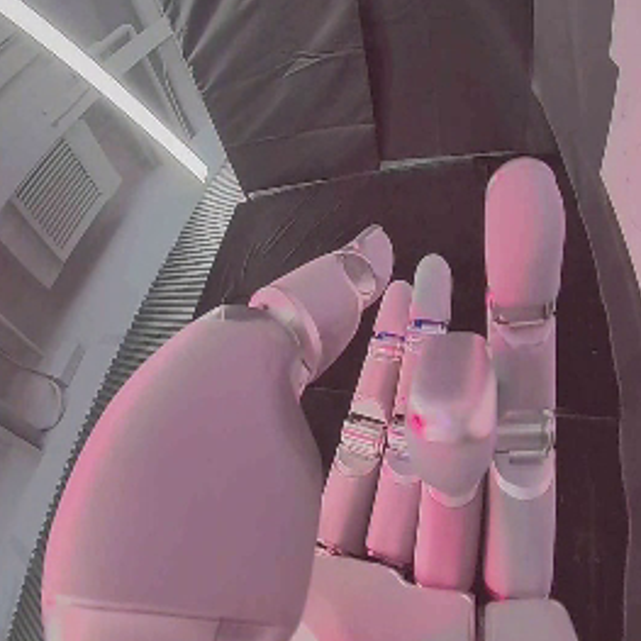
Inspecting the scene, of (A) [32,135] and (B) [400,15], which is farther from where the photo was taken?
(A) [32,135]

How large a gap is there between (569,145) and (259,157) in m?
1.24

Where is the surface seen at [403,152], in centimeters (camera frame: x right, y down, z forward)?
(32.5, -52.9, 122.4)

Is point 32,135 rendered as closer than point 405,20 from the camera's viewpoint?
No

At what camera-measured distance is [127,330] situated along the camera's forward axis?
1459 mm

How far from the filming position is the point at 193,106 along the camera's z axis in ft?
7.07

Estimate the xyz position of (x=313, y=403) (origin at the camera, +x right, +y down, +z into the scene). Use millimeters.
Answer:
(-18, 172, 843)

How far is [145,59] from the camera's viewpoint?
6.317 feet

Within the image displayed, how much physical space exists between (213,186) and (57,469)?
57.58 inches

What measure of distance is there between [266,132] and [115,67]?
3.941 feet

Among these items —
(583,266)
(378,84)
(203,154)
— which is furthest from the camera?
(203,154)

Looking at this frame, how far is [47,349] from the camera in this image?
1.32 meters

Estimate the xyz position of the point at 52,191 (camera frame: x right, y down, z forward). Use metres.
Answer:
(-1.429, -0.601, 1.389)

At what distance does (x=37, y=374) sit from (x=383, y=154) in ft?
5.91

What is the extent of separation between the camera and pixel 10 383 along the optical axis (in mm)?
1170

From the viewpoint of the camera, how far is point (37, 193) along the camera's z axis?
1.31 metres

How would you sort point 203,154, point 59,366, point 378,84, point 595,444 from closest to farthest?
point 595,444 → point 378,84 → point 59,366 → point 203,154

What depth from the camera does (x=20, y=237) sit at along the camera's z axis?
49.51 inches

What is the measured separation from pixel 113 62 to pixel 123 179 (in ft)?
1.98

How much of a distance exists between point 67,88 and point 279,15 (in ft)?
4.17

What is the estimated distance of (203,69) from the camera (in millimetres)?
1152

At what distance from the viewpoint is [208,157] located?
2049 millimetres
